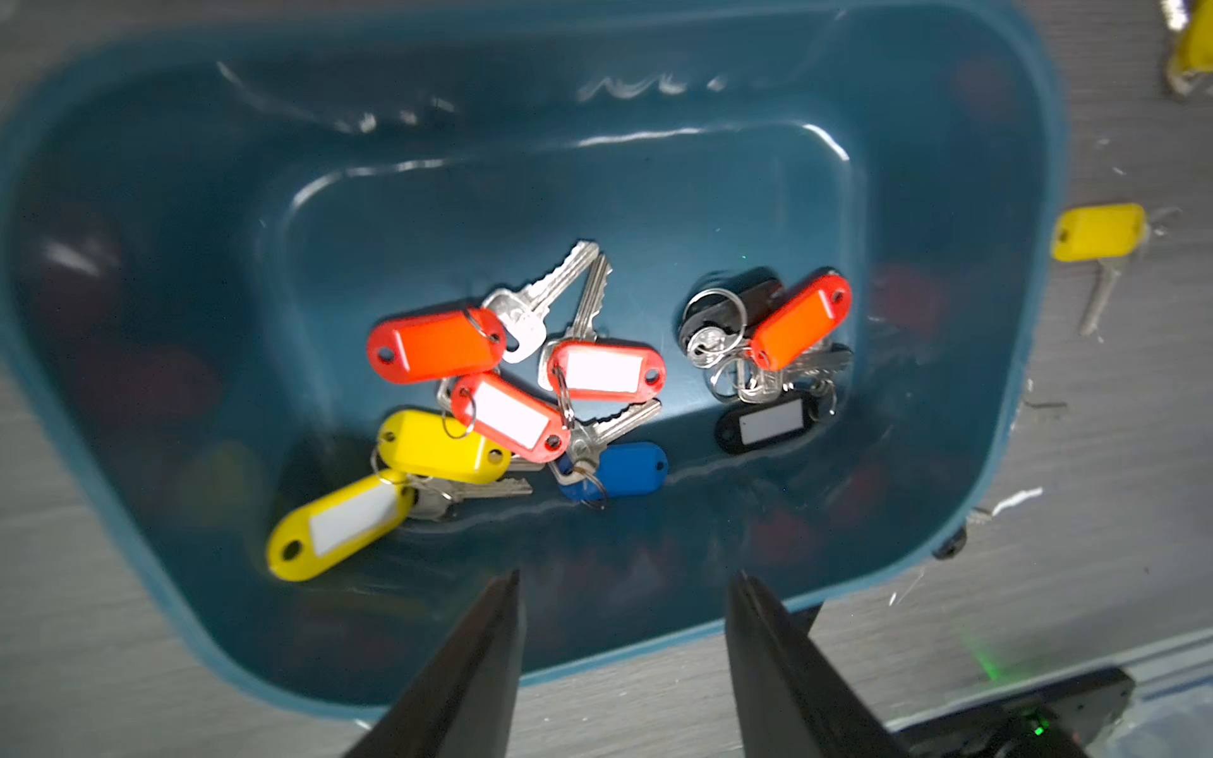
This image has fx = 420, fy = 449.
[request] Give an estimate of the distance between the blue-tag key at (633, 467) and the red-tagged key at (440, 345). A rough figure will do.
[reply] roughly 9 cm
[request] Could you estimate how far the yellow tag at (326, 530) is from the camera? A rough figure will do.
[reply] roughly 14 cm
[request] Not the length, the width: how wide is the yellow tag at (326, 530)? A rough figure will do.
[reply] roughly 2 cm
